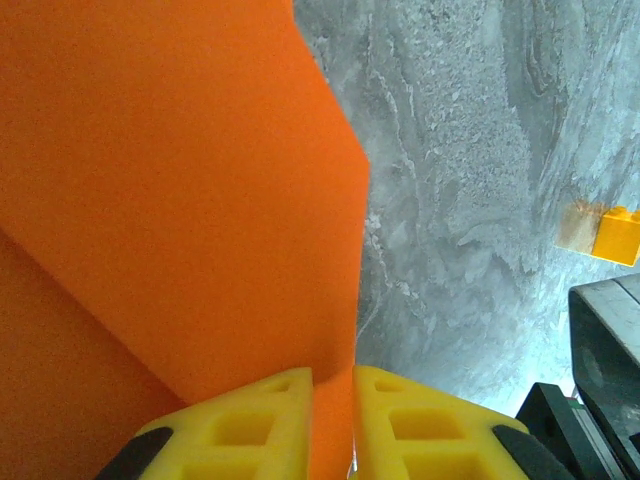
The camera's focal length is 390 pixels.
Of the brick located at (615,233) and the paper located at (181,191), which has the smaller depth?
paper
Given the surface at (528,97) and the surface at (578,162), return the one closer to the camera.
surface at (528,97)
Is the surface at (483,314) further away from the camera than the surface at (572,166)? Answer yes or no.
No
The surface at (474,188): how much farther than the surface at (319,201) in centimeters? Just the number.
6.2
